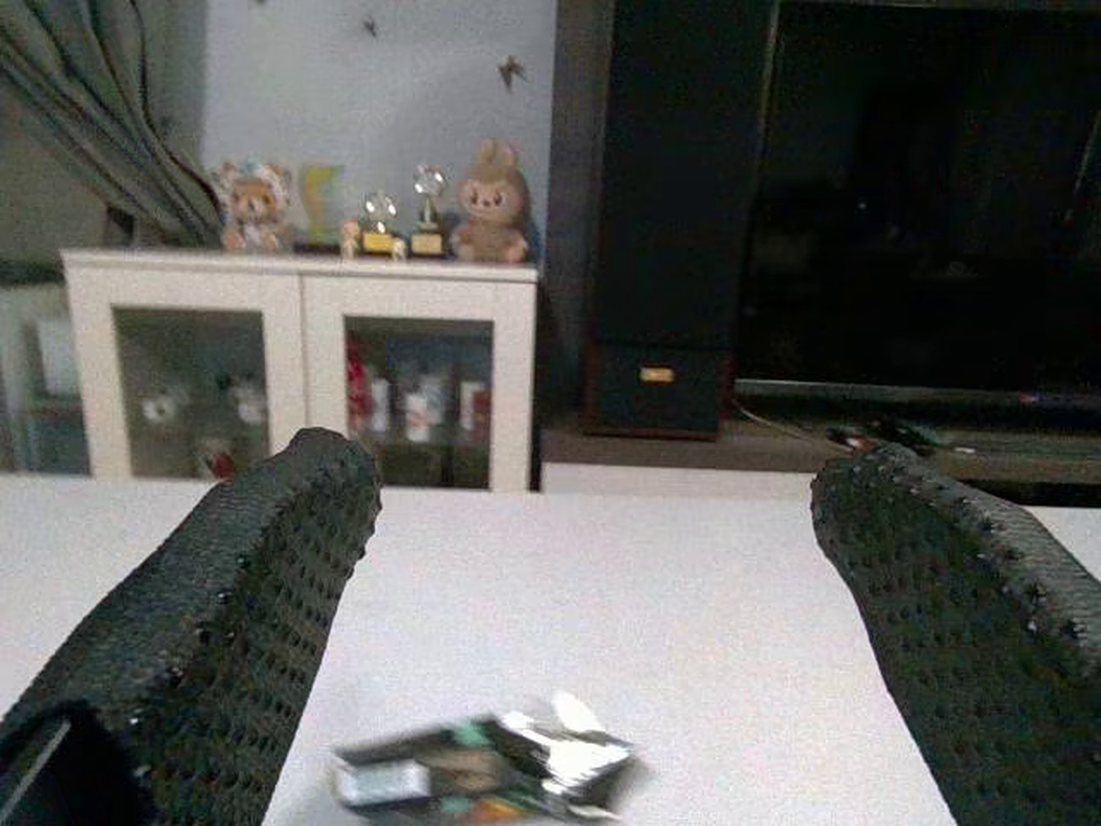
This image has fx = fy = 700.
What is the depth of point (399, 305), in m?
1.024
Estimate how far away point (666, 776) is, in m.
0.310
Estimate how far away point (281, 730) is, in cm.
7.5
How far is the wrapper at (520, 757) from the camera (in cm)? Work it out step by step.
True size ≈ 13.6 cm
Edges: (332, 761), (635, 756)
Apparent size = √((635 - 332)² + (761 - 756)²) = 303 px
Depth = focal length · true size / apparent size = 700 · 13.6 / 303 = 31.4 cm
